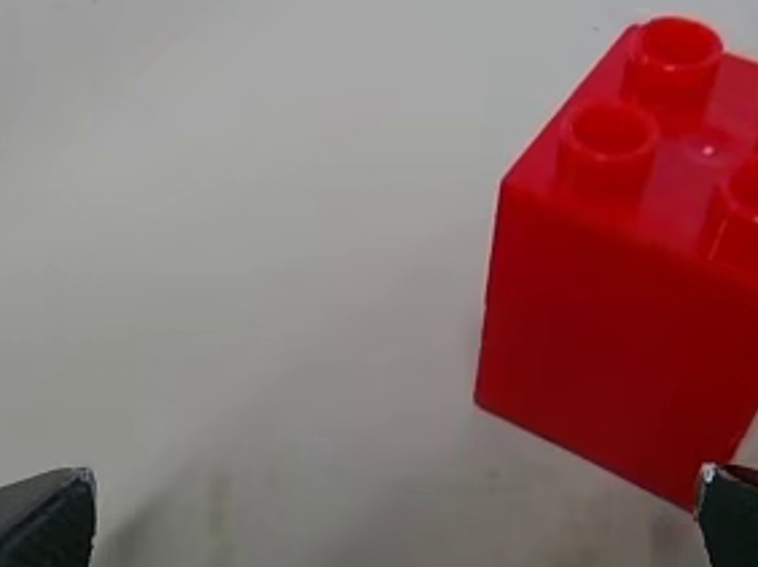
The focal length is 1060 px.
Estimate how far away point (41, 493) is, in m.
0.091
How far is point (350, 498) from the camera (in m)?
0.133
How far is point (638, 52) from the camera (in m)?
0.114
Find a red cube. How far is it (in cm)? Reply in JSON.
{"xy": [678, 213], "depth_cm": 10.8}
